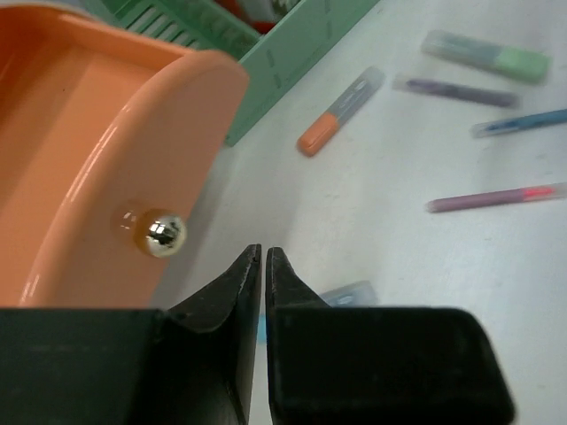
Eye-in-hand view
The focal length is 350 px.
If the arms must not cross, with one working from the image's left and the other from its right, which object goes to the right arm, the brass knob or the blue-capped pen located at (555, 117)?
the blue-capped pen

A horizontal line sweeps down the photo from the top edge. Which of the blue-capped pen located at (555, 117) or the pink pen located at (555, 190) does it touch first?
the blue-capped pen

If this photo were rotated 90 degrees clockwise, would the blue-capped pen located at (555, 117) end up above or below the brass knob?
below

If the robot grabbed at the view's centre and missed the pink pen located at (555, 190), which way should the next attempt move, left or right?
right

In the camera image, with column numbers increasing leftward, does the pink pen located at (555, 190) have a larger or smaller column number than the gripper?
smaller

